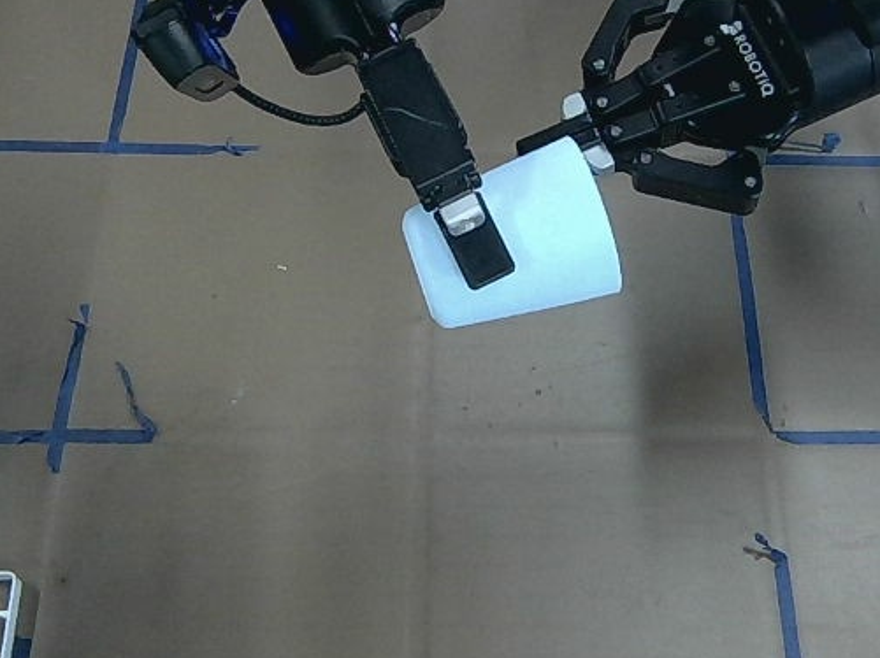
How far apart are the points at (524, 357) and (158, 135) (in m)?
0.345
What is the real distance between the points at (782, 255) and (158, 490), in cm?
48.6
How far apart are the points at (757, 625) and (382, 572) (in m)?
0.248
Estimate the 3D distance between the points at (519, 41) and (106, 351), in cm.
41.9
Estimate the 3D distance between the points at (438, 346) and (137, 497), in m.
0.230
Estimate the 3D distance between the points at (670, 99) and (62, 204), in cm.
56.7
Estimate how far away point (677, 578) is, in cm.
81.2
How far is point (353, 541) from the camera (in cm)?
81.4
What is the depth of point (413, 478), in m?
0.838
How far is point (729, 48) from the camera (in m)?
0.569
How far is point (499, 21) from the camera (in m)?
1.042
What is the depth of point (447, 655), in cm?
78.1
